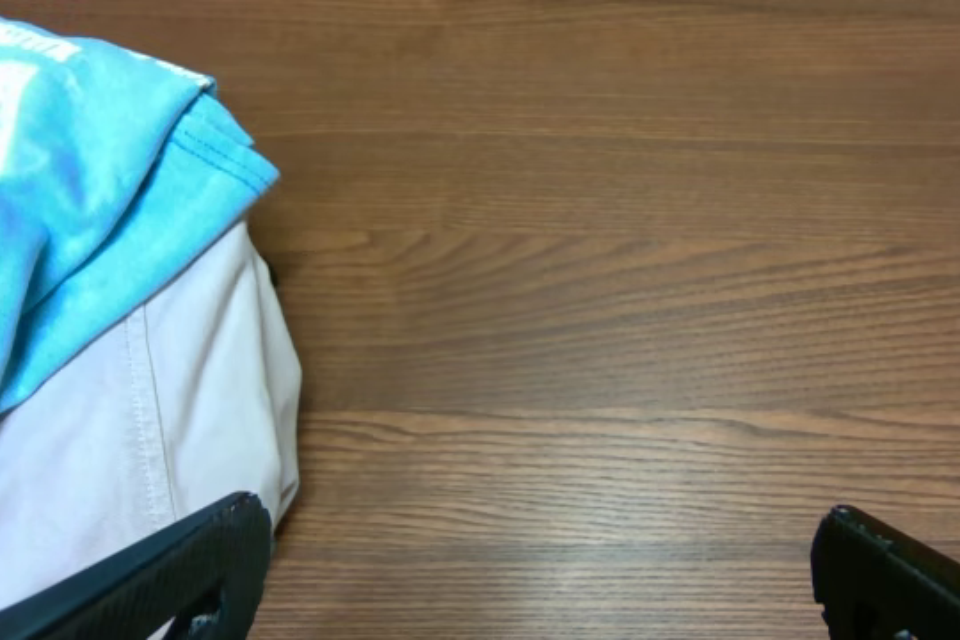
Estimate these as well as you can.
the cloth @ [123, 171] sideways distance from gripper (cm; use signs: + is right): -18.1
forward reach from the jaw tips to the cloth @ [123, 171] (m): 0.177
